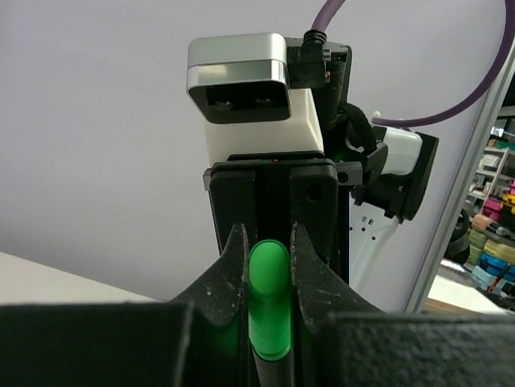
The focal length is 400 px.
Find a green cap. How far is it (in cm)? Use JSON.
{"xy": [269, 273], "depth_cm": 12.7}
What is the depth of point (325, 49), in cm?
17.9
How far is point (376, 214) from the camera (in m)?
0.543
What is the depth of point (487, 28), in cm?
76.4
